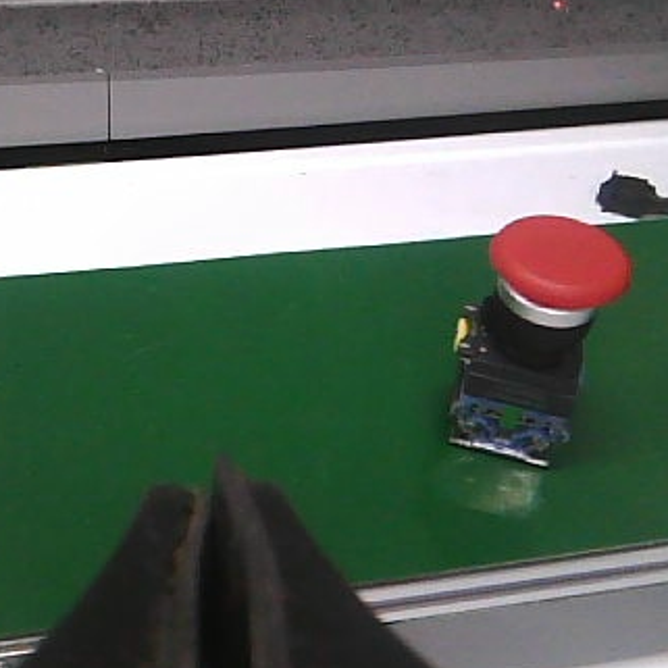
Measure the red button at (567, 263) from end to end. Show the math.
Actual size ≈ 3.9 cm
Edges: (494, 263), (631, 263)
Size in pixels = 631 - 494 = 137 px
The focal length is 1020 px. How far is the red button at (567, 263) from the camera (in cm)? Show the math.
Distance from the camera = focal length × actual size / size in pixels = 1020 × 3.9 / 137 = 29.0 cm
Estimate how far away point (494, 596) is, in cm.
30.8
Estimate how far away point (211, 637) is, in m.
0.11
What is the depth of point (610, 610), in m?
0.33
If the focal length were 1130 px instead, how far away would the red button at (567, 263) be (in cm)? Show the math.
Distance from the camera = focal length × actual size / size in pixels = 1130 × 3.9 / 137 = 32.2 cm
